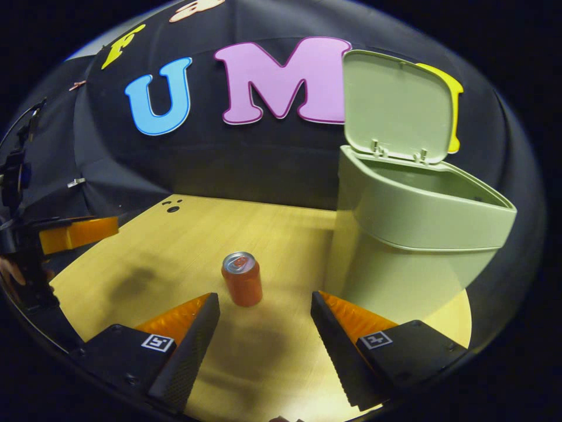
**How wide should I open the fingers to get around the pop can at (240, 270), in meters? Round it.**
It's about 0.05 meters across.

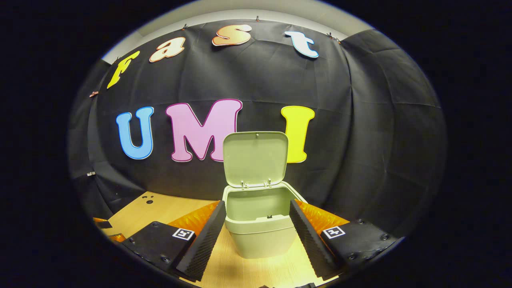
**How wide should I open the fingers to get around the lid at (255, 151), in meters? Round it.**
It's about 0.18 meters across.

